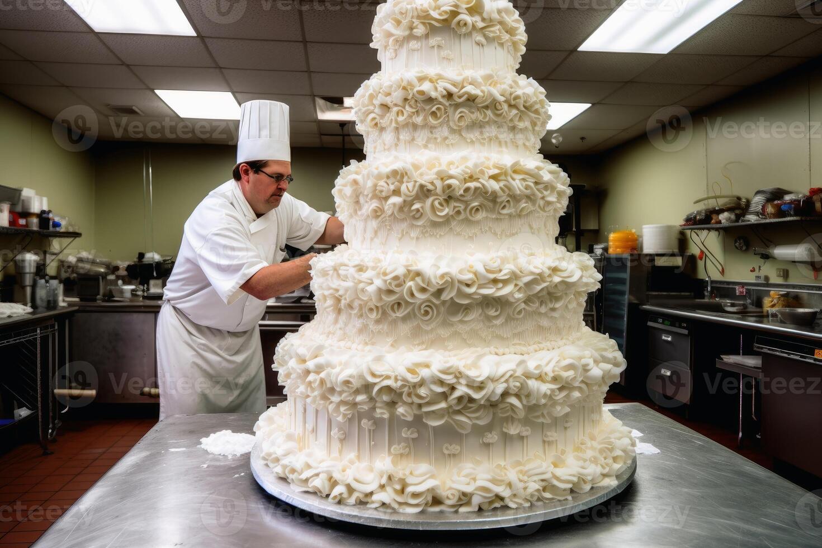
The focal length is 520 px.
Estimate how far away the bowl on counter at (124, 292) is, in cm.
596.9
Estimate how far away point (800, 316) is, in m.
3.750
